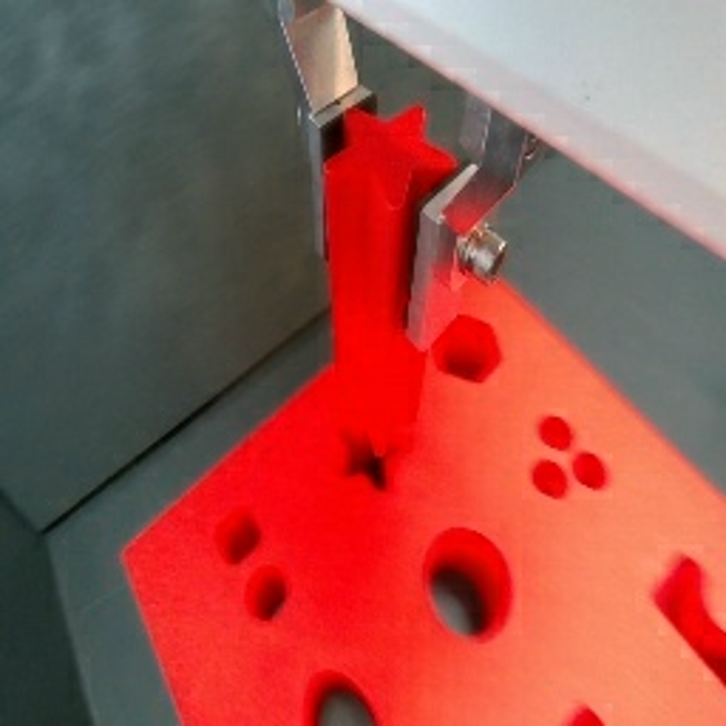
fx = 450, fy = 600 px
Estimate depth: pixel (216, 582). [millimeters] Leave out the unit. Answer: 198
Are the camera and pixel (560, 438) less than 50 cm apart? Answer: yes
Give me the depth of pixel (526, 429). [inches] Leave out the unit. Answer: 8.8
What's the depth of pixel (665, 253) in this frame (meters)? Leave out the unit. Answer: 0.339
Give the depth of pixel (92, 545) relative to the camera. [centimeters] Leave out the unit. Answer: 25.8
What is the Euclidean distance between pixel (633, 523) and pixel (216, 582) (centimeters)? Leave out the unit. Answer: 19.0
